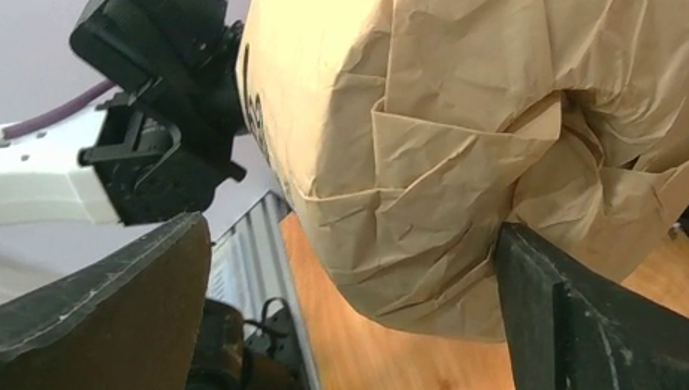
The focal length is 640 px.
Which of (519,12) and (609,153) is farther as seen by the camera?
(609,153)

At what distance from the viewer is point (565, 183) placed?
0.485ft

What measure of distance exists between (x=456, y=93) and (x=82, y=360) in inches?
3.13

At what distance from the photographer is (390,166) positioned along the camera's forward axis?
0.419 ft

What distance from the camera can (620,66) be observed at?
0.425 ft

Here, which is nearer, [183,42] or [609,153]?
[609,153]

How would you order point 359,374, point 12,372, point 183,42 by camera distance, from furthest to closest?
point 359,374 → point 183,42 → point 12,372

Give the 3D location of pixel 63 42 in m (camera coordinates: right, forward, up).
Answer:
(-0.305, 0.701, 0.166)

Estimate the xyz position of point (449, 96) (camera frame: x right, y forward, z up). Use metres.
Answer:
(0.021, 0.125, 0.019)

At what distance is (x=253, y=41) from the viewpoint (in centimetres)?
18.3

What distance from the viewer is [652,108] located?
13.6 cm

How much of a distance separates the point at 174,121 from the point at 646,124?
0.878 ft

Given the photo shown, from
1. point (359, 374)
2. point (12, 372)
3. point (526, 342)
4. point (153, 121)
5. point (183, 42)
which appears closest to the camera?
point (12, 372)

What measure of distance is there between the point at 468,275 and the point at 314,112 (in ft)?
0.176

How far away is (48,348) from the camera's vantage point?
8.0cm

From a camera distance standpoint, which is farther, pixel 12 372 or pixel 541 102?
pixel 541 102

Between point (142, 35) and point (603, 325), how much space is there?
28.9cm

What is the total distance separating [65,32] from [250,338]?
15.24 inches

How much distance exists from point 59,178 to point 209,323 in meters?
0.223

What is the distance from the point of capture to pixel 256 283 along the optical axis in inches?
30.84

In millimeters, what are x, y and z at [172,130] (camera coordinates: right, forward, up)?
(-94, 358, 36)

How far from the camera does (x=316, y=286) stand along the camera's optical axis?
704mm

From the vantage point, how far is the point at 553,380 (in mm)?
102
